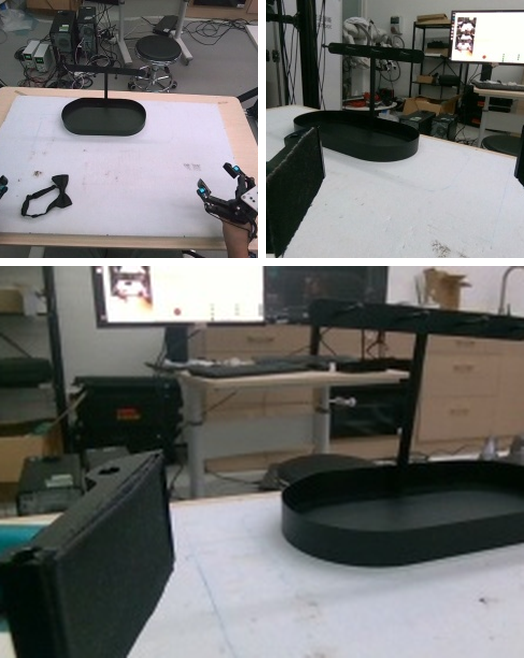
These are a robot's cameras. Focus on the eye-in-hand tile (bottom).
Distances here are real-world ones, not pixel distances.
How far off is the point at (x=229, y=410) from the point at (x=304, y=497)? 2.178 metres
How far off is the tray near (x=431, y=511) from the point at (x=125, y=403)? 2.503 metres
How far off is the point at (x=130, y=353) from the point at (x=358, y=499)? 2.723 metres
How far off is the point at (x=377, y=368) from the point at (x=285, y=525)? 1.546 metres
